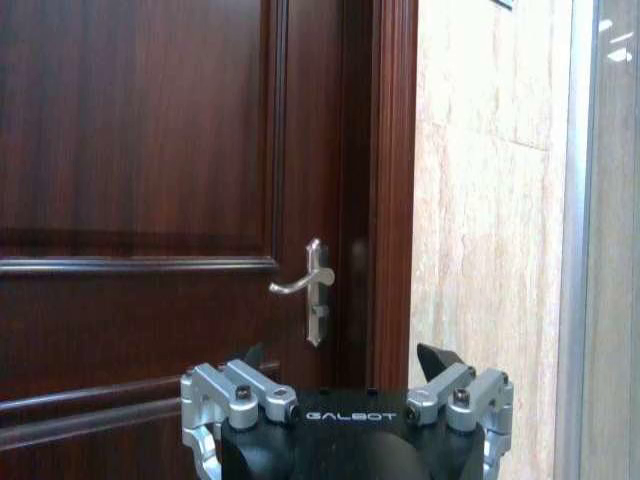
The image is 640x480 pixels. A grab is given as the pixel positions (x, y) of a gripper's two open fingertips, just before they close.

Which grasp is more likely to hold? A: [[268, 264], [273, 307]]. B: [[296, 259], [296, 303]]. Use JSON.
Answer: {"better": "B", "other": "off_balance"}

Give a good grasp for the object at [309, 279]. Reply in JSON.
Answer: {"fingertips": [[297, 256], [299, 302]]}

